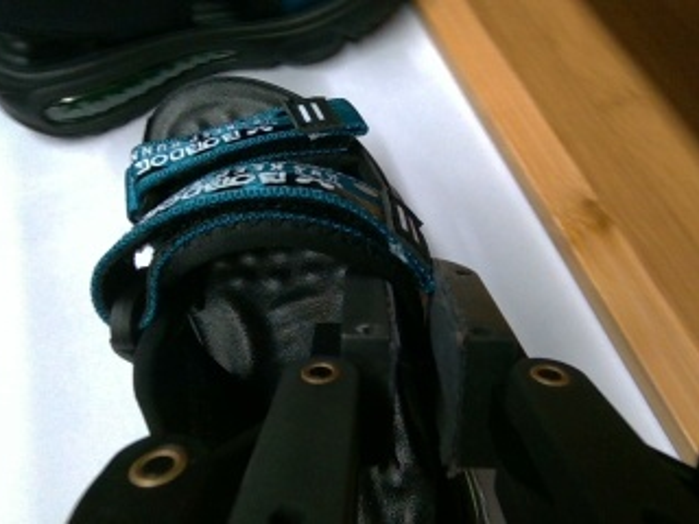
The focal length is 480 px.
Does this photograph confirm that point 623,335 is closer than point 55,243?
Yes

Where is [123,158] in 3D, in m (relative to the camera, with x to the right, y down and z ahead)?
(-0.095, -0.044, 0.201)

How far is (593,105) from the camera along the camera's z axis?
195mm

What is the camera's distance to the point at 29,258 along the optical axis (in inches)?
7.30

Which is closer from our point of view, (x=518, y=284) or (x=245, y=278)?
(x=245, y=278)

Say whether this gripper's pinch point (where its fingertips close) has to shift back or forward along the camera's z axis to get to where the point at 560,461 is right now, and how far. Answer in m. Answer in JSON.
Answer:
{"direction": "back", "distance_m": 0.060}

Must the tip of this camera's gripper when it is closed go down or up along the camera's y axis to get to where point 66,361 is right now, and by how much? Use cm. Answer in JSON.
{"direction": "down", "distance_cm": 2.9}

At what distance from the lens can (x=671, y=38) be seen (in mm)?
208

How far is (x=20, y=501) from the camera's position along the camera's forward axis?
15.3 cm

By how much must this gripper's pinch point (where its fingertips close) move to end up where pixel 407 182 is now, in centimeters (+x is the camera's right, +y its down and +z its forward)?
(1.2, -3.8, 7.7)

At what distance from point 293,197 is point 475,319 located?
0.130 feet

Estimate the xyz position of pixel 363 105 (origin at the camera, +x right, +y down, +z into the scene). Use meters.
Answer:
(0.006, -0.068, 0.205)

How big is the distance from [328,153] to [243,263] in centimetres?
3.3

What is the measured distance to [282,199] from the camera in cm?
9.0

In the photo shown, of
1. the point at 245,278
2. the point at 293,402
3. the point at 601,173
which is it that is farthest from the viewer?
the point at 601,173

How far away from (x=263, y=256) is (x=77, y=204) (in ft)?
0.429

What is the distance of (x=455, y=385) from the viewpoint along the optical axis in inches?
2.96

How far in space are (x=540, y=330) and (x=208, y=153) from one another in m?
0.124

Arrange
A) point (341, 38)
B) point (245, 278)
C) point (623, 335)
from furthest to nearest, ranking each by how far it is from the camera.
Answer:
point (341, 38), point (623, 335), point (245, 278)

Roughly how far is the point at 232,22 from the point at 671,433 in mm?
218

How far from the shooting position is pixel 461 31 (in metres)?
0.209

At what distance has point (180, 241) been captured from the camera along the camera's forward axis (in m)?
0.091

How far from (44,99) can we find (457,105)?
166 millimetres

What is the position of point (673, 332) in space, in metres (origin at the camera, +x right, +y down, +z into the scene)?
(0.108, 0.024, 0.154)

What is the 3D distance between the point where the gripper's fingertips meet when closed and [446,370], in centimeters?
3.5

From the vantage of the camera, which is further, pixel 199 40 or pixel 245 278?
pixel 199 40

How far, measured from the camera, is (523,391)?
6.4 cm
